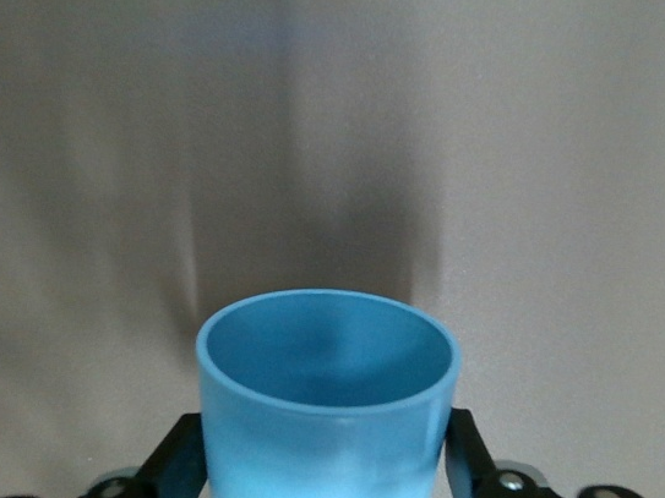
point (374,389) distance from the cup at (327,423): 6.7 cm.
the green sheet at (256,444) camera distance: Not in this picture.
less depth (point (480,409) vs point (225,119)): Point (225,119).
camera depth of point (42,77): 15.8 cm.
